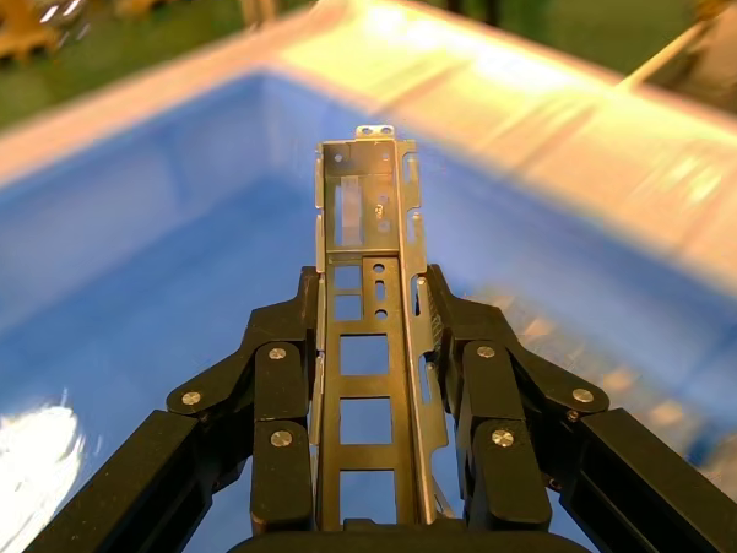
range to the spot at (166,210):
34.2 centimeters
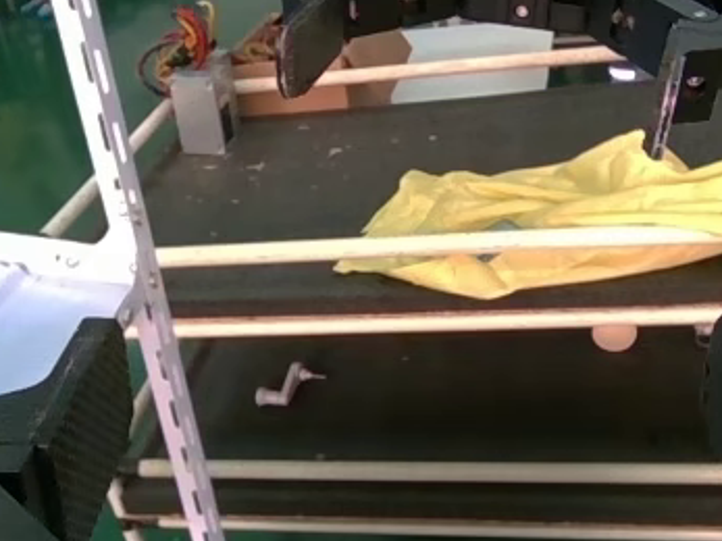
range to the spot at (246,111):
177.7 centimeters
